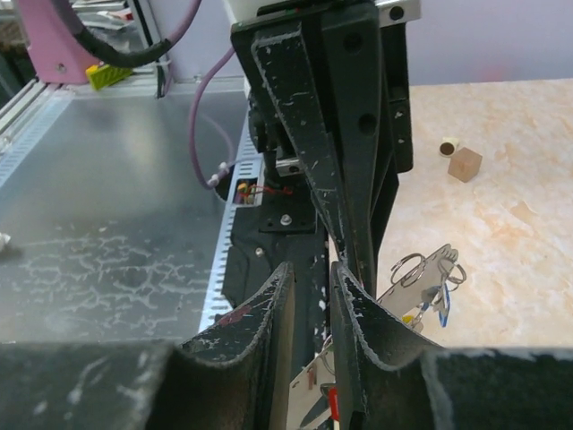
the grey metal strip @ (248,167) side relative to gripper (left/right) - Left.
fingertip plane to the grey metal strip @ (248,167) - 0.336 meters.
